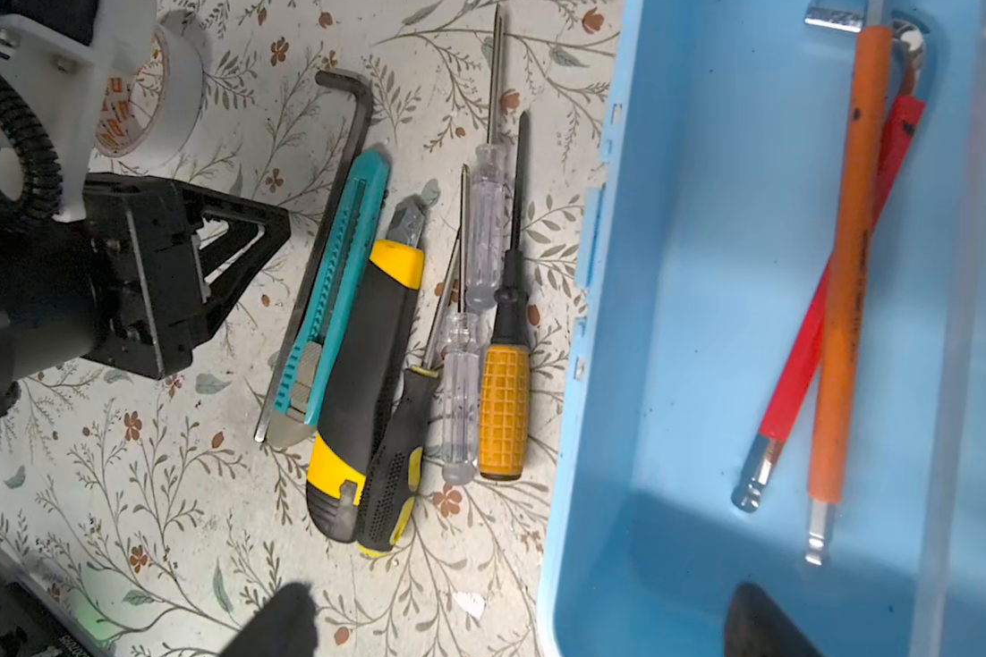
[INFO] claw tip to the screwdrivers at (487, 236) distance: 205 mm
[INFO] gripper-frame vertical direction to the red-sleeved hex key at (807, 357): down
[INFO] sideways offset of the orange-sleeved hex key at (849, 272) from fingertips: 117 mm right
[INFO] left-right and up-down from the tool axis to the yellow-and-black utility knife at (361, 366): 78 mm left, then 89 mm down
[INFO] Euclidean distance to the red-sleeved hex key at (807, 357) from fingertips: 170 mm
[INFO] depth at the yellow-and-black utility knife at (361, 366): 306 mm
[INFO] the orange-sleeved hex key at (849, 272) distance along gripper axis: 126 mm
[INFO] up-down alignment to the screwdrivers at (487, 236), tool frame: 26 mm down
